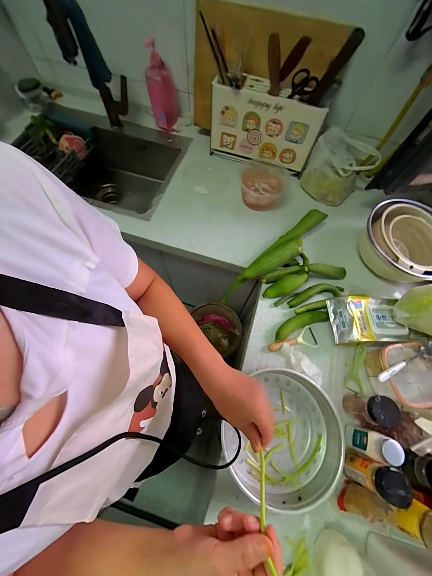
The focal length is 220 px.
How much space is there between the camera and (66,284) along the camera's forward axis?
201 millimetres

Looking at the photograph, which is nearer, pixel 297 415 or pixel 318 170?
pixel 297 415

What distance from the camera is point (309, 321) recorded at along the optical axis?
0.60m

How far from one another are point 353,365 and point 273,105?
77.5 centimetres

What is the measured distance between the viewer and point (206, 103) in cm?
80.0

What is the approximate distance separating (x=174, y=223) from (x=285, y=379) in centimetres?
59.2

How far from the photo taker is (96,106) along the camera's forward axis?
94.8 centimetres

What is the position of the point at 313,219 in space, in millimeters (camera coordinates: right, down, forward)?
(312, -218, 710)

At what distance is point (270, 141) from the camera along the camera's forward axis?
2.460 ft

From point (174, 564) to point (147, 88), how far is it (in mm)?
1187

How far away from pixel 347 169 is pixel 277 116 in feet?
0.97

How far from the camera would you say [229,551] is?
0.711ft

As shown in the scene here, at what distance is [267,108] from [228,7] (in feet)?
0.84

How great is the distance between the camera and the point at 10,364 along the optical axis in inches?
6.54

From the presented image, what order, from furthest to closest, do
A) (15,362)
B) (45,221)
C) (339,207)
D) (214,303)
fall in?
(214,303) → (339,207) → (45,221) → (15,362)

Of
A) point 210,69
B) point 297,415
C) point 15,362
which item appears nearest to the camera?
point 15,362

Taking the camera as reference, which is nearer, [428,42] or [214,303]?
[428,42]

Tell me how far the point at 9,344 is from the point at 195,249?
1.884 feet

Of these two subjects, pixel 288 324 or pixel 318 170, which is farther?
pixel 318 170

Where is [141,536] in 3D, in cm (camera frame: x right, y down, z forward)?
(-8.4, 28.3, 25.2)

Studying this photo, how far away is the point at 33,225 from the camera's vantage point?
18.4cm

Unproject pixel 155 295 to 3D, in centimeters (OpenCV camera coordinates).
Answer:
(-10.2, 1.2, 37.5)

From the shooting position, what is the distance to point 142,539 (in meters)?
0.25
